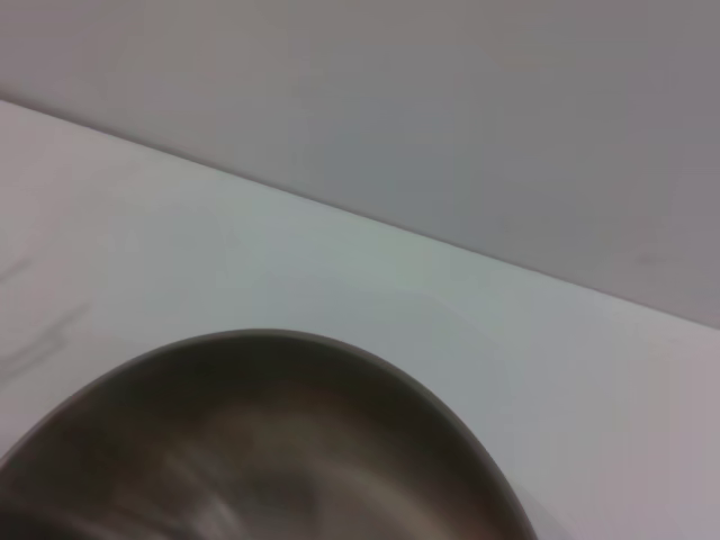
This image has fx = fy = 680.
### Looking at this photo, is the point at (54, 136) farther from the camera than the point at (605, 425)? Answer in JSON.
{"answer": true}

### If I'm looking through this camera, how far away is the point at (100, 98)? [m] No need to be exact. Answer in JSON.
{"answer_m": 0.51}

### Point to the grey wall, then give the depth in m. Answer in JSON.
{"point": [449, 114], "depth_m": 0.39}

